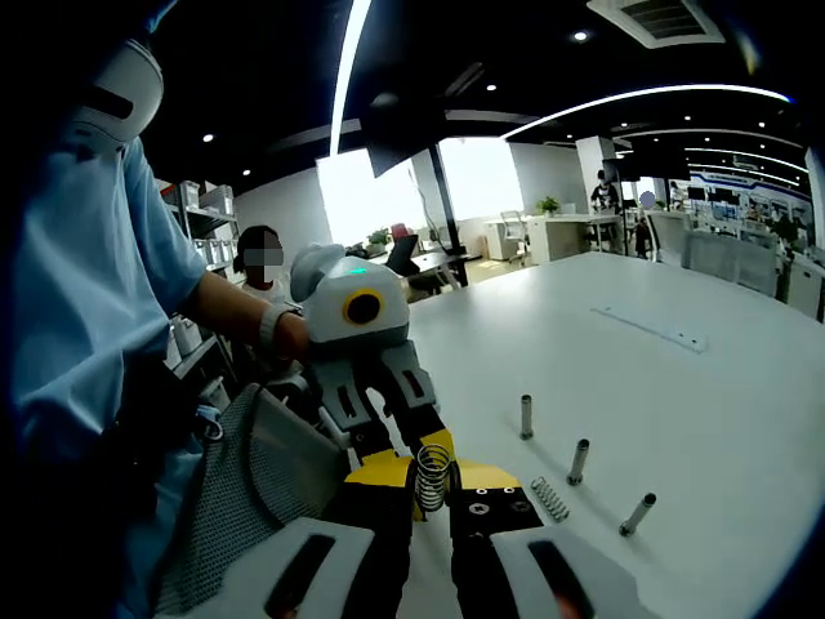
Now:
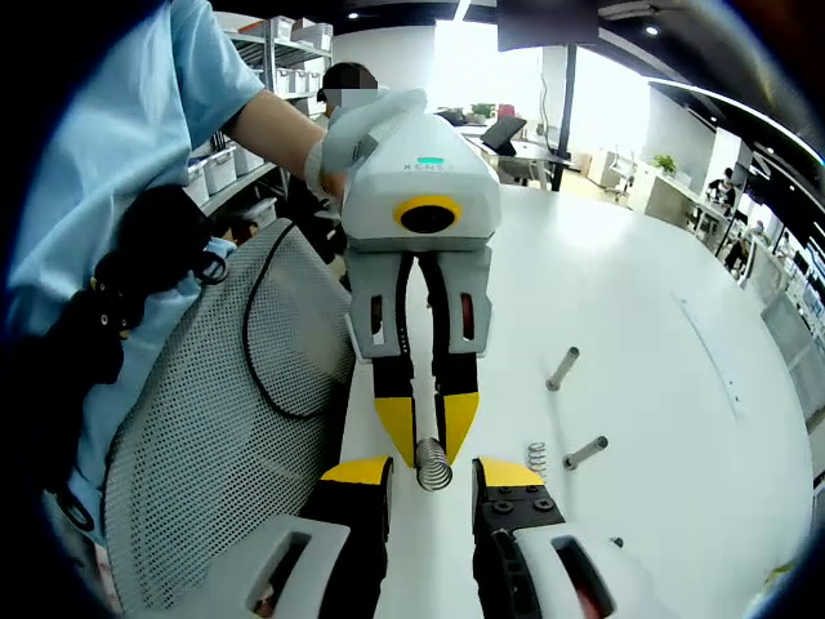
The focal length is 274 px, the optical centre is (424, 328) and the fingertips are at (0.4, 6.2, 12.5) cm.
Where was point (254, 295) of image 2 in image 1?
[249, 450]
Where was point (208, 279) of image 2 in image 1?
[207, 439]
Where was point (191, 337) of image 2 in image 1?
[206, 490]
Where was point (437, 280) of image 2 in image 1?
[383, 372]
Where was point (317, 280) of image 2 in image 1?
[297, 431]
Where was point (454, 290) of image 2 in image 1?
[397, 371]
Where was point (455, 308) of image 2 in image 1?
[403, 381]
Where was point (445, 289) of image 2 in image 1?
[391, 373]
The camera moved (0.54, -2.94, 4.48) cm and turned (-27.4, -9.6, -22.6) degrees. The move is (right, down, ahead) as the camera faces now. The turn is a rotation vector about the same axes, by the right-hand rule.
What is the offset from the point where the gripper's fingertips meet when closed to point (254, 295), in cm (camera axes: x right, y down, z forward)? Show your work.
Same point in image 1: (249, 450)
Lens distortion: too large to triangulate
Depth by eye ≈ 21.0 cm
Right of the camera ≈ -15.3 cm
Down from the camera ≈ -3.0 cm
From the fingertips = (right, down, depth) - fingertips = (-15.3, -3.0, 21.0) - (0.4, 6.2, 12.5) = (-15.7, -9.2, 8.5) cm
Between the fingers? no
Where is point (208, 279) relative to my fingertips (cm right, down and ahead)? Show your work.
Same point in image 1: (207, 439)
Lens distortion: too large to triangulate
Depth by eye ≈ 16.0 cm
Right of the camera ≈ -16.7 cm
Down from the camera ≈ -3.9 cm
From the fingertips = (right, down, depth) - fingertips = (-16.7, -3.9, 16.0) - (0.4, 6.2, 12.5) = (-17.1, -10.1, 3.5) cm
Between the fingers? no
